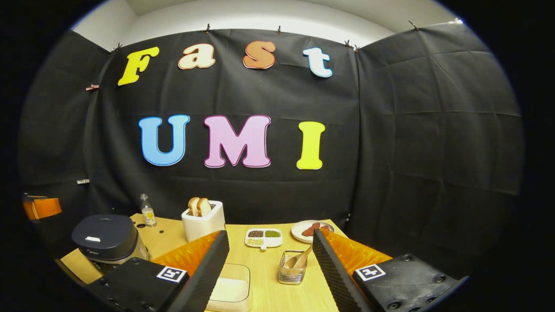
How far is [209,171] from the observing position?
0.846 metres

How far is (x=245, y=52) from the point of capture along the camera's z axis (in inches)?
33.11

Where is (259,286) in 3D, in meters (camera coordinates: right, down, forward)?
(-0.048, 0.427, 0.356)

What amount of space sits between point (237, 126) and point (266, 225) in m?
0.590

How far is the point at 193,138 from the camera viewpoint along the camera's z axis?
81.9 centimetres

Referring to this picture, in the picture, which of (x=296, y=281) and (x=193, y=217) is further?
(x=193, y=217)

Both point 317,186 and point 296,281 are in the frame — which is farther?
point 317,186

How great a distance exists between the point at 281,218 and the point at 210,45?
1.285m

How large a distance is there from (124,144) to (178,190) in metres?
0.472

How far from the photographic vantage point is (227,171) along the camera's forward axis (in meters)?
0.866

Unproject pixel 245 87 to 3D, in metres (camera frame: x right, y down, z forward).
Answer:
(-0.171, -0.427, 0.862)

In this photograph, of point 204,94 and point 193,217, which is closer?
point 193,217

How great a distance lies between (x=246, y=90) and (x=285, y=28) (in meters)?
0.658

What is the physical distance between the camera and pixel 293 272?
352 mm

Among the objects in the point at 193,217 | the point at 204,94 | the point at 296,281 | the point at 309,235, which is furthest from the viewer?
the point at 204,94

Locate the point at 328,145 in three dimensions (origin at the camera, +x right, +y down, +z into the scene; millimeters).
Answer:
(306, -74, 985)

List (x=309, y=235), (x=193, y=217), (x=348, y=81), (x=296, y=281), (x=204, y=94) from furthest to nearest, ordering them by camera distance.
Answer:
(x=348, y=81), (x=204, y=94), (x=309, y=235), (x=193, y=217), (x=296, y=281)

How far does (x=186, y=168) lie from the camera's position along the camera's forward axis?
816 millimetres

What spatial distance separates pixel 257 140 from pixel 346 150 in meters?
0.554

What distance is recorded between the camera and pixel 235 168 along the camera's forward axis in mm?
875

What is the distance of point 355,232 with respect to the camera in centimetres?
97.5

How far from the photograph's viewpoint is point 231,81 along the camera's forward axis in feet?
2.761

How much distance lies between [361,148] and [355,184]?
0.273 metres
